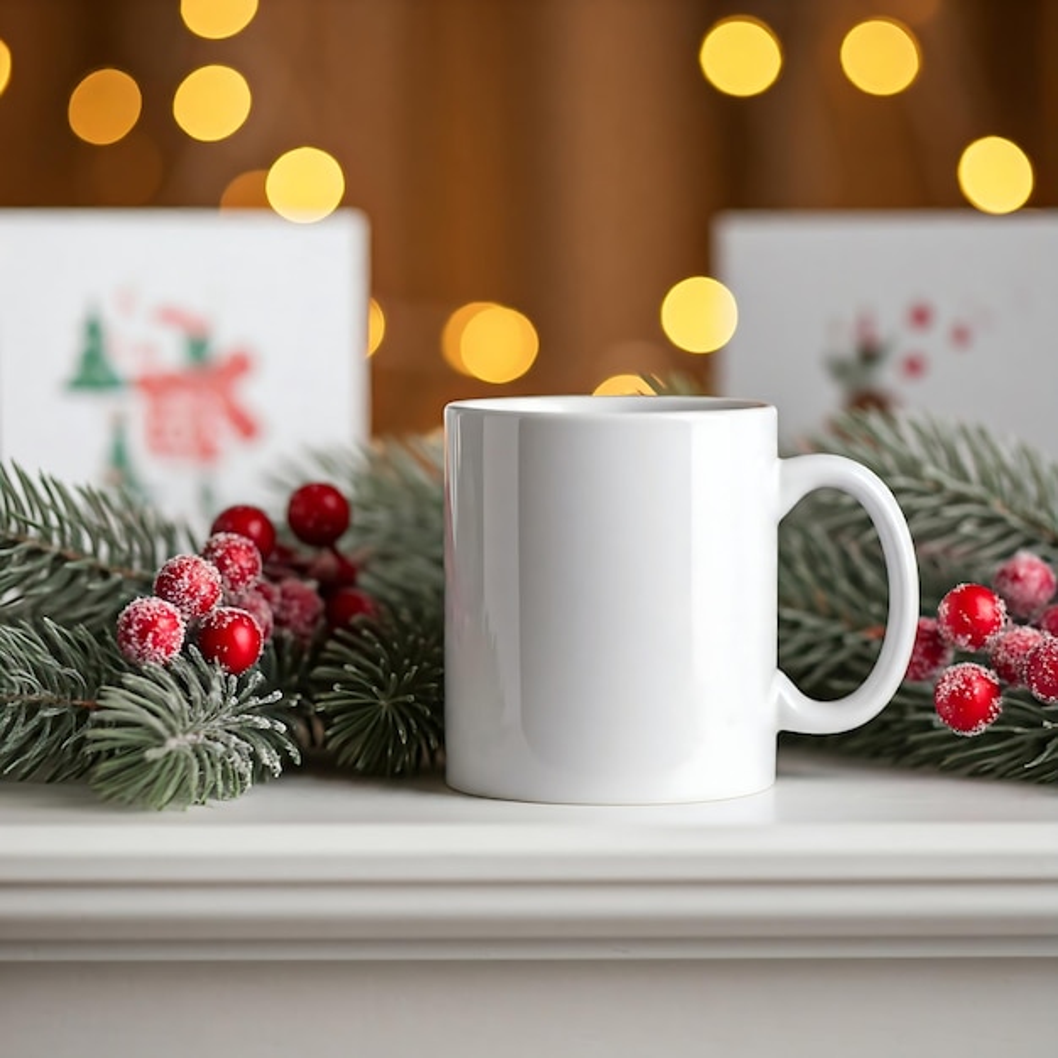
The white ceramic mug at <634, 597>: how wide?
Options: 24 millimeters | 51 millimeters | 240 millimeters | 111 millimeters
111 millimeters
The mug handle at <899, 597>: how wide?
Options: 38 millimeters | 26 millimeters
38 millimeters
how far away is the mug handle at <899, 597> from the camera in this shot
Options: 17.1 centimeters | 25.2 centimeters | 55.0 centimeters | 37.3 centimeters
55.0 centimeters
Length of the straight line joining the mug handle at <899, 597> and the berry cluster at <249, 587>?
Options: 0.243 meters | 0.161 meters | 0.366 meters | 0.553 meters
0.161 meters
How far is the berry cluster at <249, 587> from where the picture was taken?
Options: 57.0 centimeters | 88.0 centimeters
57.0 centimeters
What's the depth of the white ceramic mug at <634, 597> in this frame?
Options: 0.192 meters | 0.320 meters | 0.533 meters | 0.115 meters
0.533 meters
